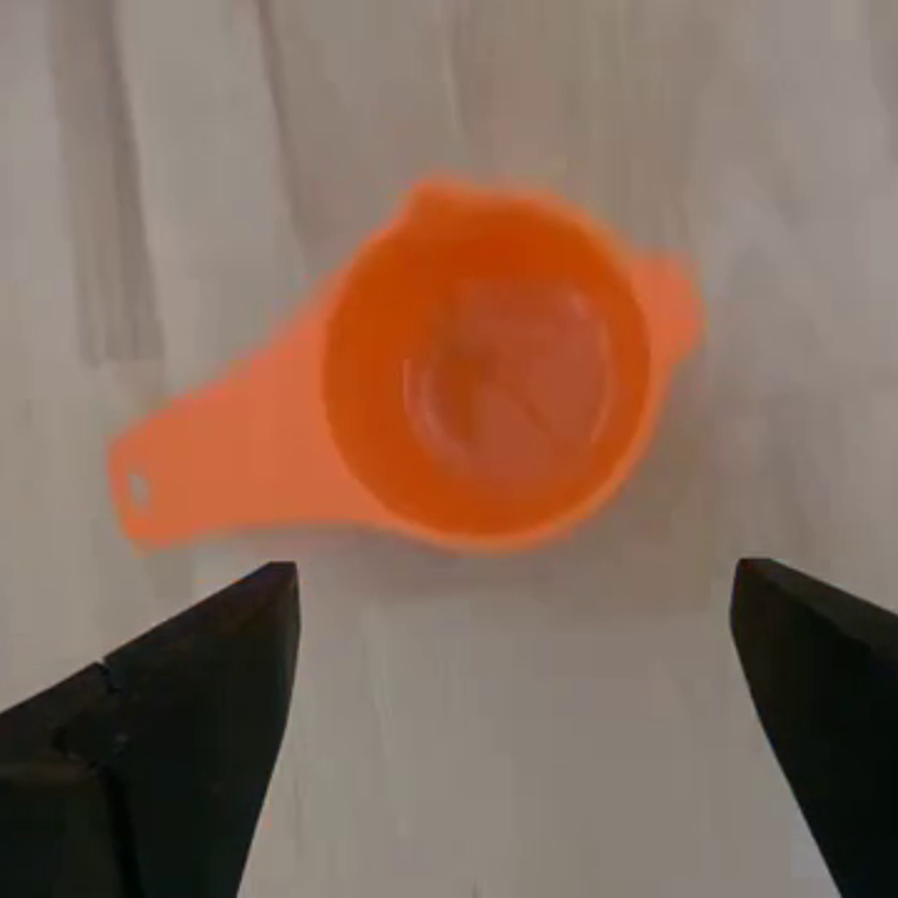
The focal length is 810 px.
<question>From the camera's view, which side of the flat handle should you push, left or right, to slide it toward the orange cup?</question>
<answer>left</answer>
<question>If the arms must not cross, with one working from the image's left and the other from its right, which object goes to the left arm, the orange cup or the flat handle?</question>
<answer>the flat handle</answer>
